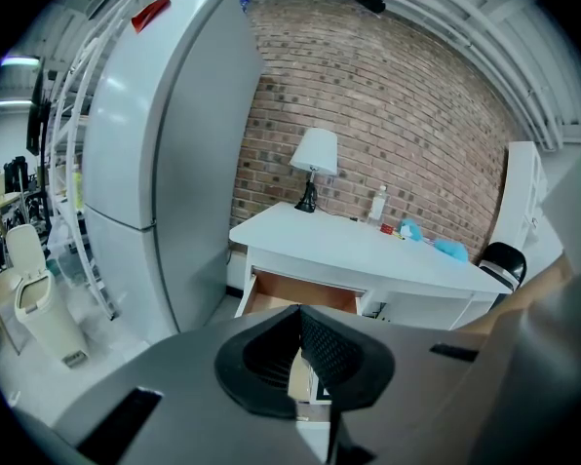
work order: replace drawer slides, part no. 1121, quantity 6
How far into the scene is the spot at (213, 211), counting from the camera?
623 millimetres
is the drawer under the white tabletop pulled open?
yes, the drawer is pulled open.
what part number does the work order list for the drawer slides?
the part number is 1121.
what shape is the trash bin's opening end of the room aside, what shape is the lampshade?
a slightly tapered cylinder
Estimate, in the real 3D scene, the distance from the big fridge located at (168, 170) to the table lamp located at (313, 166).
497 millimetres
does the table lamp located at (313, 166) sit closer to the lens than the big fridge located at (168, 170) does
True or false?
False
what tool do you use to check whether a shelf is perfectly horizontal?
a spirit level
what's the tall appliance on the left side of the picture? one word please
fridge
